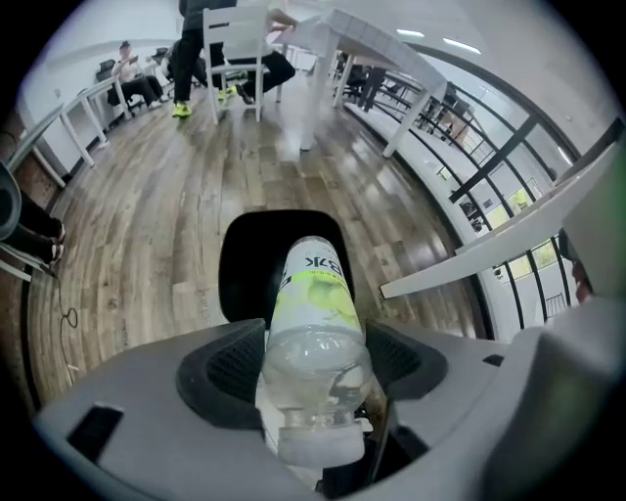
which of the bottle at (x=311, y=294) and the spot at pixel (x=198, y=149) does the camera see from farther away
The spot at pixel (x=198, y=149).
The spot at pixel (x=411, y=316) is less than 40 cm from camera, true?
No.
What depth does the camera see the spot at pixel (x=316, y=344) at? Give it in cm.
About 6.2 cm.
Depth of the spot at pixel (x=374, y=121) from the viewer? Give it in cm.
About 120.5 cm.
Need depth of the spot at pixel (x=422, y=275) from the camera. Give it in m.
About 0.359 m.
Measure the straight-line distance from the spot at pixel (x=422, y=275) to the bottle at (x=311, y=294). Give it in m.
About 0.408 m.
